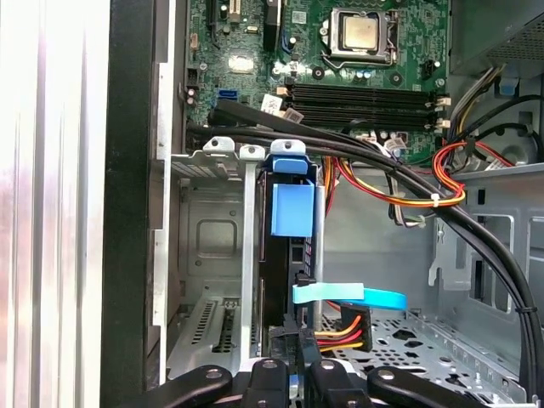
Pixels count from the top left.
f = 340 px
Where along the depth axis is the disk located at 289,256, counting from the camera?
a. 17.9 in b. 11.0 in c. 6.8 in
c
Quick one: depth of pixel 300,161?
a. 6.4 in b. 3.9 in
a
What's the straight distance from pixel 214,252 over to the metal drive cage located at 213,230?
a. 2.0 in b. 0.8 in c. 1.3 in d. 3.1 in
b
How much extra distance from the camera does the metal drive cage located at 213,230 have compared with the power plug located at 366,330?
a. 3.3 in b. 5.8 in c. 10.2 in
b
